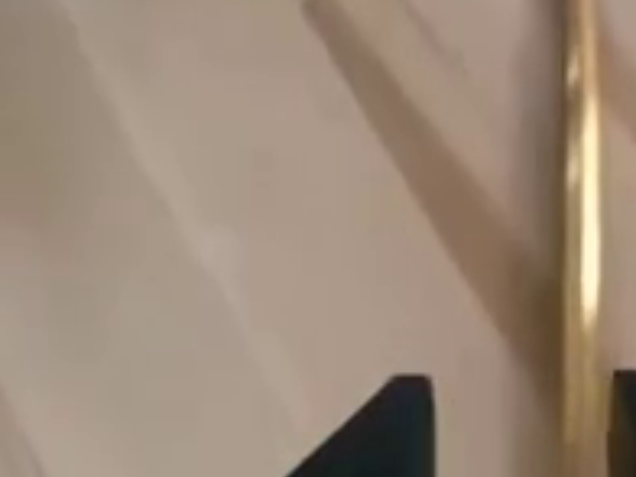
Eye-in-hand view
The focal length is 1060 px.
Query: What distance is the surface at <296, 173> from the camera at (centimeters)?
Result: 22.3 cm
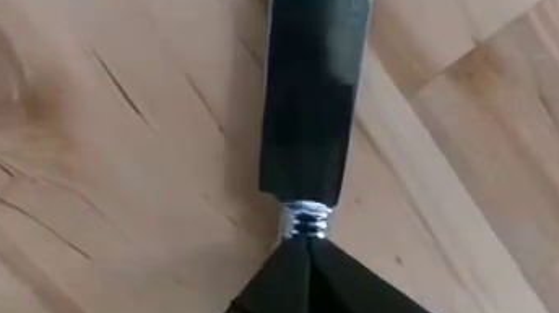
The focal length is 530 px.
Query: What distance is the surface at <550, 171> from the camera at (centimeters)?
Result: 11.9 cm
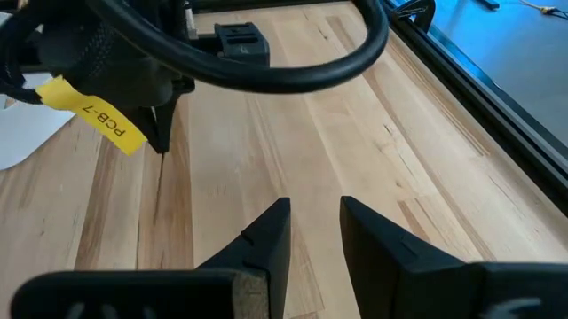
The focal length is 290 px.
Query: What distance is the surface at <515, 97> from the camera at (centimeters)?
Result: 177.6 cm
